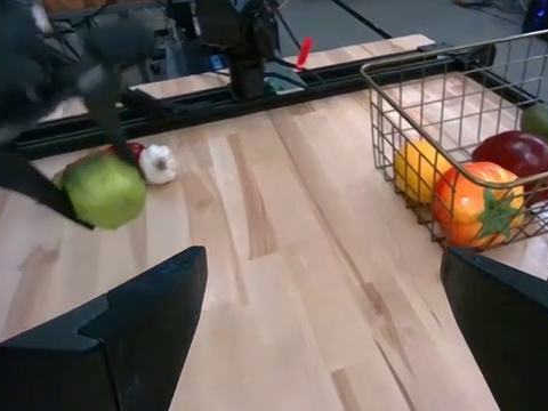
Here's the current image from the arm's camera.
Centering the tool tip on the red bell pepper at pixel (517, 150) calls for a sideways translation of 20.1 cm to the right.
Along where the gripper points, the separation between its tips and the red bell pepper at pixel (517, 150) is 26.0 cm.
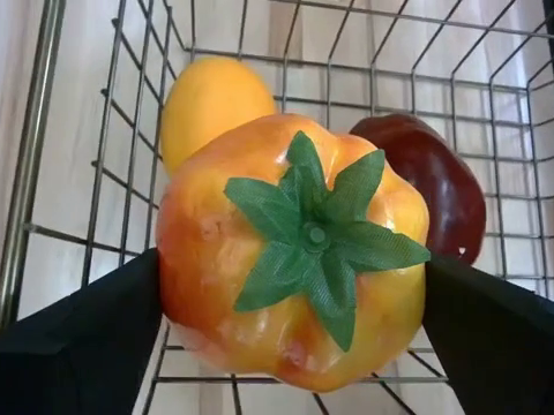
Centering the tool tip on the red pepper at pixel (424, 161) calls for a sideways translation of 5.7 cm to the right.
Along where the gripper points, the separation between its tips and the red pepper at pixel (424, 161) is 6.0 cm.
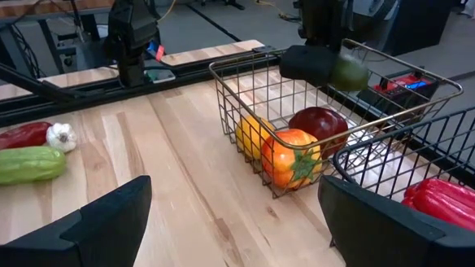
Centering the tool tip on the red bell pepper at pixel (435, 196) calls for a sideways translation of 22.3 cm to the right.
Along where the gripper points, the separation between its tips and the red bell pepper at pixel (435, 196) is 14.9 cm.
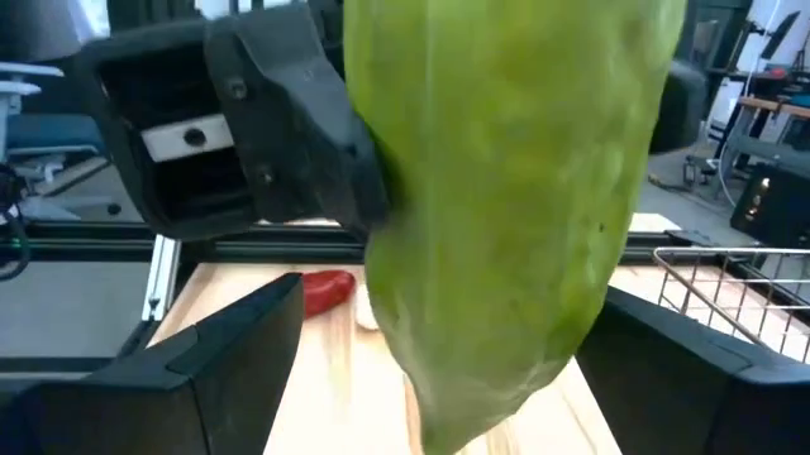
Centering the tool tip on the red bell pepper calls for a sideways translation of 9.0 cm to the left.
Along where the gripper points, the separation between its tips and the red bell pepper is 30.0 cm.
